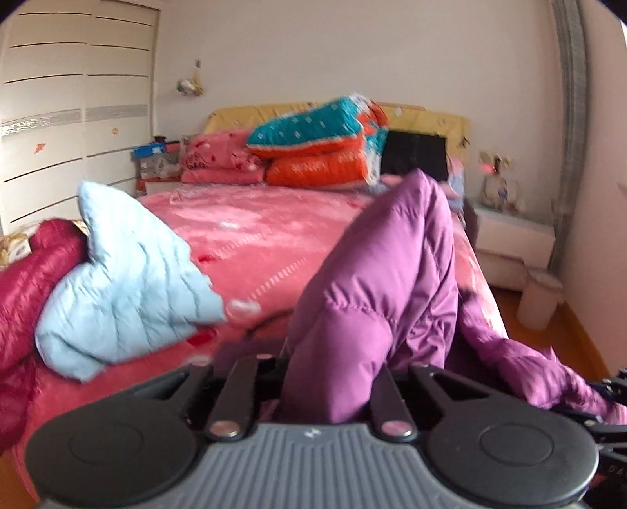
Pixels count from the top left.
Q1. From the camera's viewpoint, is point (302, 26) closer in than point (223, 53)?
A1. yes

Q2. In this picture, how far from the camera is point (375, 48)? I need it in meters. Just the number.
A2. 1.48

Q3. Can you tell how much farther the camera is from point (120, 287) than from point (65, 298)? I need it in meters. Just the number.
A3. 0.06

Q4. Point (176, 129) closer than 1.5 meters to the lens?
A4. no

Q5. Distance of point (223, 53) relative to point (65, 298)? I need it in meters. Just the number.
A5. 2.44

Q6. How much distance separates the camera from point (315, 120)? I need it in meters. Just the number.
A6. 1.23

